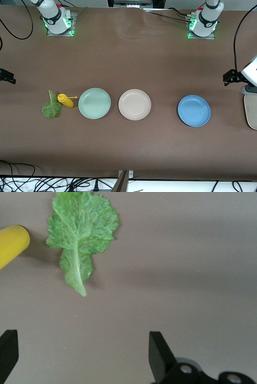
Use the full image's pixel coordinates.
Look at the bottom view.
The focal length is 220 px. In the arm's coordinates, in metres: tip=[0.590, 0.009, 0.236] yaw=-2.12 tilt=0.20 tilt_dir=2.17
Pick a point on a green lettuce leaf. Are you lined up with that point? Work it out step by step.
Green lettuce leaf: at (81, 235)
Going straight down, the gripper lands at: (103, 249)
Error right in the picture ≈ -0.034 m
Error up in the picture ≈ 0.029 m
Picture right, in the arm's axes = (cos(yaw), sin(yaw)) = (cos(-2.12), sin(-2.12)) = (-0.522, -0.853)
Picture up, in the arm's axes = (-sin(yaw), cos(yaw)) = (0.853, -0.522)
Move = error right · picture right + error up · picture up = -0.034 · (-0.522, -0.853) + 0.029 · (0.853, -0.522) = (0.042, 0.014) m
Target = tip + move = (0.590, 0.009) + (0.042, 0.014) = (0.632, 0.023) m
Length of the move = √(0.042² + 0.014²) = 0.044 m
Lined up (within 0.02 m)? 0.044 ≥ 0.02, so no
